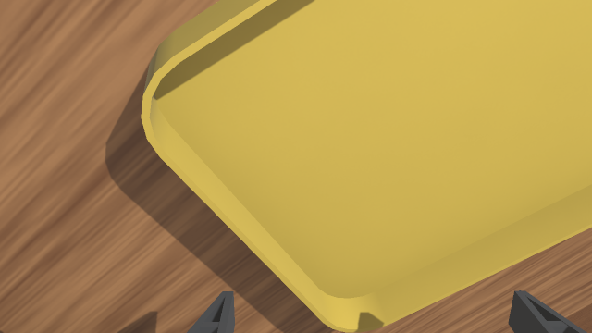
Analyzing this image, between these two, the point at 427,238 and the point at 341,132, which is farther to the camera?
the point at 427,238

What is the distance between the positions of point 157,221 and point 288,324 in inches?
3.35

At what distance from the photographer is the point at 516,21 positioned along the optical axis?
0.139 m

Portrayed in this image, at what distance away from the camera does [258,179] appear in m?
0.157

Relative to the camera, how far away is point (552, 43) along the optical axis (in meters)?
0.146

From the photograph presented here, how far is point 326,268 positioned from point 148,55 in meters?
0.110

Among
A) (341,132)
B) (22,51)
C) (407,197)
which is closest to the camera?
(22,51)

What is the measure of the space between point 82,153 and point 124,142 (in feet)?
0.043

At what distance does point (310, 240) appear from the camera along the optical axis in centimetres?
17.9

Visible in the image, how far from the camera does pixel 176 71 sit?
130 millimetres

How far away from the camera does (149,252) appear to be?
0.172m

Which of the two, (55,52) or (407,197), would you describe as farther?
(407,197)

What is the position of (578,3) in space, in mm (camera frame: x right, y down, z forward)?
(85, -49, 139)

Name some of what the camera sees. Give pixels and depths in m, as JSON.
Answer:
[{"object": "tray", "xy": [381, 140], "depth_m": 0.157}]

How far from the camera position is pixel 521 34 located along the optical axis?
14.2 centimetres

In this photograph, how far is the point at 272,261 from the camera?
161 millimetres

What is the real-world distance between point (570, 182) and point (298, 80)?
12.3cm

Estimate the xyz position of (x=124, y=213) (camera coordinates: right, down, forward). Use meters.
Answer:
(-0.059, 0.016, 0.160)
